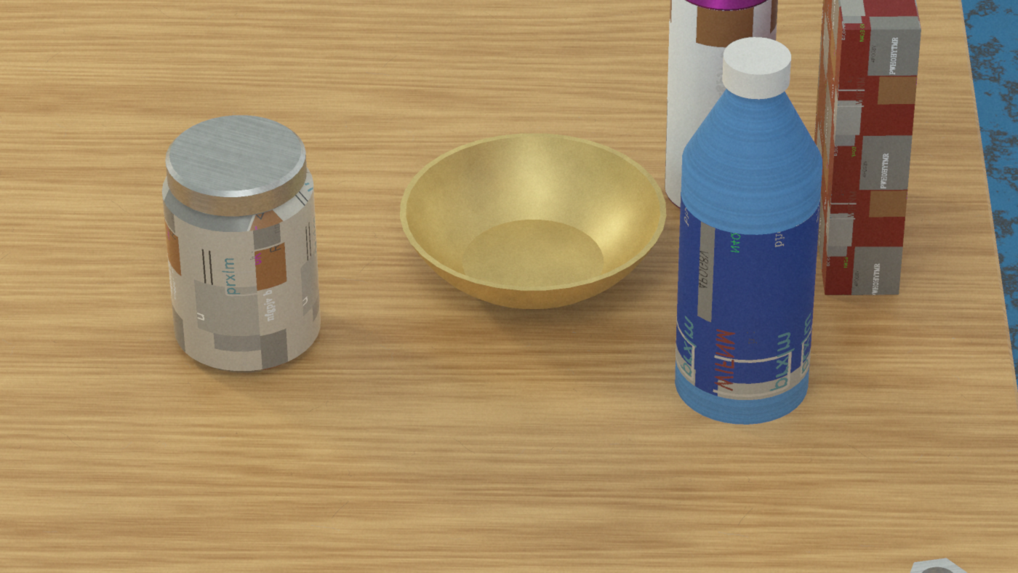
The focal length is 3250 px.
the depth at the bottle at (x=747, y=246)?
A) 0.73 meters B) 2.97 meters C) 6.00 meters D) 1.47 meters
D
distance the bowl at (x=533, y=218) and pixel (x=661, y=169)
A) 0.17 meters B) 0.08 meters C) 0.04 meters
B
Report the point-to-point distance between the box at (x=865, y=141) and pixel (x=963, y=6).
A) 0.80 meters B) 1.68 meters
B
